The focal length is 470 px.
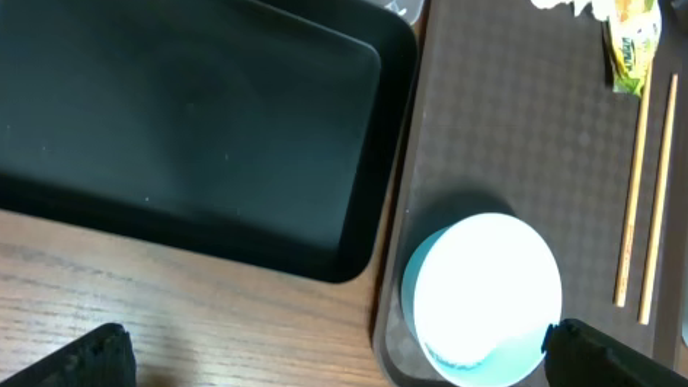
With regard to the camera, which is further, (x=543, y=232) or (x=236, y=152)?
(x=543, y=232)

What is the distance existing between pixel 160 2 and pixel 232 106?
8.2 centimetres

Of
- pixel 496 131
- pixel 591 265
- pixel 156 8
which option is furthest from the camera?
pixel 591 265

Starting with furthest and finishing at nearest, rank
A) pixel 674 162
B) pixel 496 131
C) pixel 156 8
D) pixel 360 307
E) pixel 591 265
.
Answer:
pixel 674 162 > pixel 591 265 > pixel 496 131 > pixel 360 307 > pixel 156 8

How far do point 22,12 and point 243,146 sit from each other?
0.506ft

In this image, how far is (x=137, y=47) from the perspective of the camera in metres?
0.30

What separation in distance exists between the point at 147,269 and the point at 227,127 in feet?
0.34

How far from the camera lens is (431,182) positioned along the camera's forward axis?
0.36 meters

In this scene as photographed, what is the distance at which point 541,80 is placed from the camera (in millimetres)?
406

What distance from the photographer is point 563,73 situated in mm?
414

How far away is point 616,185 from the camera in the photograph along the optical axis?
1.405 feet

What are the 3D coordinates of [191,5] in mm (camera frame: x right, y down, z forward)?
(-103, -126, 311)

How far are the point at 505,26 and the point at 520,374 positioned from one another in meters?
0.28

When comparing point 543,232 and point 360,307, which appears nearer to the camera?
point 360,307

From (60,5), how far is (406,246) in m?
0.28

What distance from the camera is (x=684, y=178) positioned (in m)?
0.45

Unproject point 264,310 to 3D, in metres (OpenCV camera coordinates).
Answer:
(-0.054, 0.079, 0.319)

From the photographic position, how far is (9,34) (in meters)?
0.27

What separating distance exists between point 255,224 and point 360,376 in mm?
132

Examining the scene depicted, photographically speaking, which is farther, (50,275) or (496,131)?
(496,131)

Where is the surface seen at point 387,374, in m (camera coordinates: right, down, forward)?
(0.031, 0.128, 0.337)

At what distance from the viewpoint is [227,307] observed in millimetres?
311

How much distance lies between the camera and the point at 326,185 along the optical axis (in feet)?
1.10
